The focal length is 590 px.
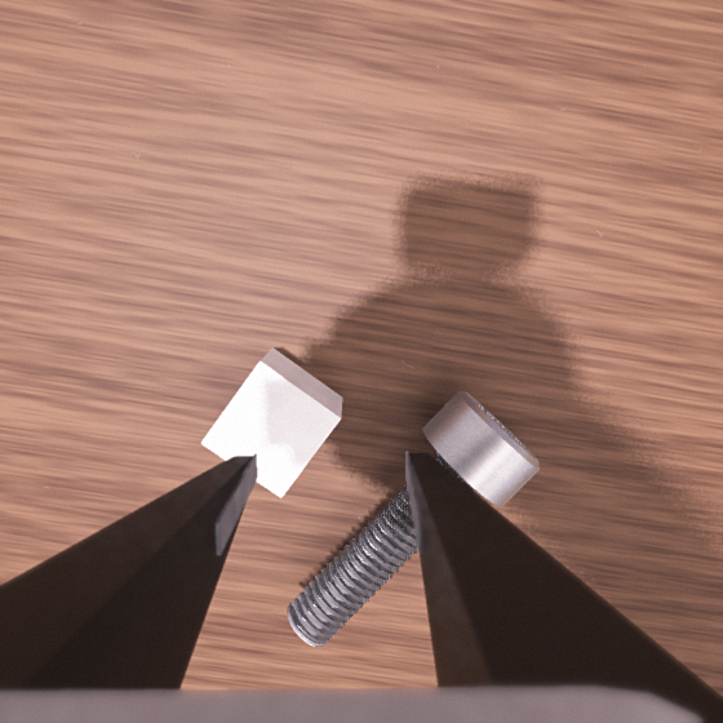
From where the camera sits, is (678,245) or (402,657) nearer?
(678,245)

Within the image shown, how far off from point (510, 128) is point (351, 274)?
0.075 m

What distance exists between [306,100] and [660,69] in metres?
0.122

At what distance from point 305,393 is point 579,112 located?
135 millimetres

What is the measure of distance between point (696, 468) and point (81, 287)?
0.241 metres

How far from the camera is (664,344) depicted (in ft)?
0.715

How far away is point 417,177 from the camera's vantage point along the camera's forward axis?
20.6 centimetres

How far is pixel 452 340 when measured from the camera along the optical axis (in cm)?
21.7

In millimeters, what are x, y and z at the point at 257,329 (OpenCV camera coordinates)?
(-38, -12, 215)

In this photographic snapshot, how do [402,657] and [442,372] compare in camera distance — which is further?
[402,657]

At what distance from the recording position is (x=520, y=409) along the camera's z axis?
0.222 m

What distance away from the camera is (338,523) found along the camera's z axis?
9.03 inches

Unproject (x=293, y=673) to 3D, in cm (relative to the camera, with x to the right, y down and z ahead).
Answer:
(-2.8, 12.8, 24.1)

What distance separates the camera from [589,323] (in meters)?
0.216

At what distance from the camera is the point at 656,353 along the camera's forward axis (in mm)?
219

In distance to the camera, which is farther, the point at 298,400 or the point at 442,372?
the point at 442,372

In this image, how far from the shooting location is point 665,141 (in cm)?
20.5
